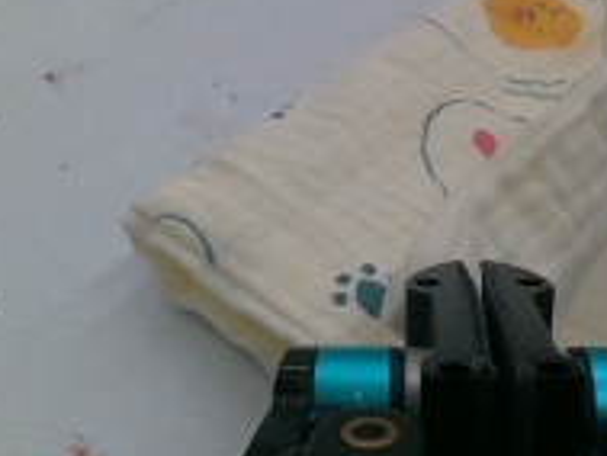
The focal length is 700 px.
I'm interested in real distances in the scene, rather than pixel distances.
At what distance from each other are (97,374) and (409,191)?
8.8 centimetres

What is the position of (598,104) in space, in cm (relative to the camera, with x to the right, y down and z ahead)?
(7.8, -3.3, 17.9)

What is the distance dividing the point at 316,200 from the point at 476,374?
0.348 ft

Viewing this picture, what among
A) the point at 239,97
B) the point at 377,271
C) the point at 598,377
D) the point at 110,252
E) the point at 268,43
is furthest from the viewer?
the point at 268,43

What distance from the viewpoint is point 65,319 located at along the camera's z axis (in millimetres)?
176

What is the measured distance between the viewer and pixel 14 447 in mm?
154

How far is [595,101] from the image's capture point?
0.585 ft

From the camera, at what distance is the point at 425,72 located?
216mm

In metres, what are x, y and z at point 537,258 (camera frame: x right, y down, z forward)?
(0.058, 0.007, 0.166)

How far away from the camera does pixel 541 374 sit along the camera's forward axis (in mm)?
75

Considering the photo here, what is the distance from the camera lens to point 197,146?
8.56 inches

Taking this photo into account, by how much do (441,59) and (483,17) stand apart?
2.8cm

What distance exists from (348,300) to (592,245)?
69 mm

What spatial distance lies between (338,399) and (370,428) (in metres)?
0.01

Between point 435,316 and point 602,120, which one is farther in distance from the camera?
point 602,120

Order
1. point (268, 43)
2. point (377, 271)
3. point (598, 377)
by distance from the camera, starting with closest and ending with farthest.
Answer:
point (598, 377), point (377, 271), point (268, 43)

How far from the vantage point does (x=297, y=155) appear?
19.0cm

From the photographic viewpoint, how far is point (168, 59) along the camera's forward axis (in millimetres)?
248

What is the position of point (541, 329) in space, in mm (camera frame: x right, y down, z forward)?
(30, 13, 85)

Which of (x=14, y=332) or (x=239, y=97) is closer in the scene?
(x=14, y=332)

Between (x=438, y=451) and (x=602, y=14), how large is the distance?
8.28 inches

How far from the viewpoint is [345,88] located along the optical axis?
0.687 feet
